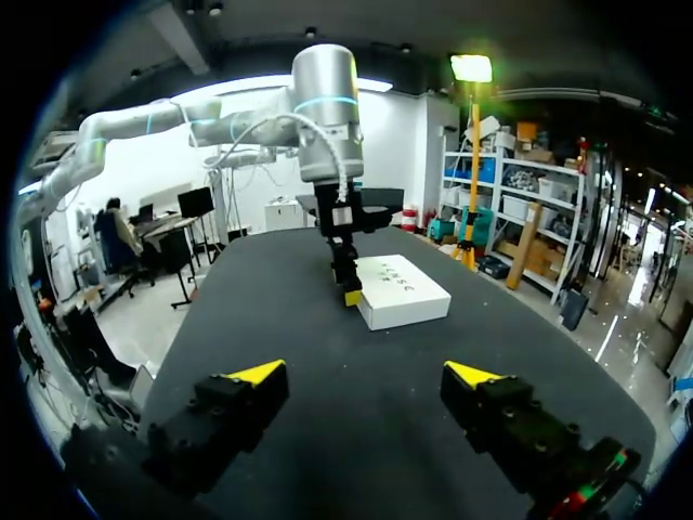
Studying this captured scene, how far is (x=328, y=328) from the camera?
1.155 feet

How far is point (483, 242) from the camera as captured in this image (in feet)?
8.686

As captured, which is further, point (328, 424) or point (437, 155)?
point (437, 155)

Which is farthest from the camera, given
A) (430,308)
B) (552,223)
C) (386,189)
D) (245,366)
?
(552,223)

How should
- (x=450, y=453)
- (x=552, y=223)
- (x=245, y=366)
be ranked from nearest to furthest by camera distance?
(x=450, y=453)
(x=245, y=366)
(x=552, y=223)

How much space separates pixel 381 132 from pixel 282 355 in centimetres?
372.0

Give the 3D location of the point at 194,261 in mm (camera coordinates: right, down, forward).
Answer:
(-2117, -201, 2295)

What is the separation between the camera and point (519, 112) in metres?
1.895

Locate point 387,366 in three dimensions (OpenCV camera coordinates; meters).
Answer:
(0.033, 0.118, 0.283)

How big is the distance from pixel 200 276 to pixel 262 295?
1553 millimetres

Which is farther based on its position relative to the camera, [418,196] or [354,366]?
[418,196]

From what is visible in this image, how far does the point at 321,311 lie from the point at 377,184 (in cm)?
346.7

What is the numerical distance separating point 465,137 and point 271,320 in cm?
408.1

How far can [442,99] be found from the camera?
9.025ft

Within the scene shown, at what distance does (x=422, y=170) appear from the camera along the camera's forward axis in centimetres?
333.1

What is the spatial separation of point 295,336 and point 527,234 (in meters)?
2.442

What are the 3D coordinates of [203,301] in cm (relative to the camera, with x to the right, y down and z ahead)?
(-33.9, 5.2, 39.7)

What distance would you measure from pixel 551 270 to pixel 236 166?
10.667 feet

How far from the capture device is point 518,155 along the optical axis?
1914 mm

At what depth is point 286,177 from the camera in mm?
2955

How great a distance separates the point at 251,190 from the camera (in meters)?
2.854

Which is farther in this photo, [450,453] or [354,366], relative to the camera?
[354,366]

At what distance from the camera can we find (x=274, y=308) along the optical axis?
1.303 ft
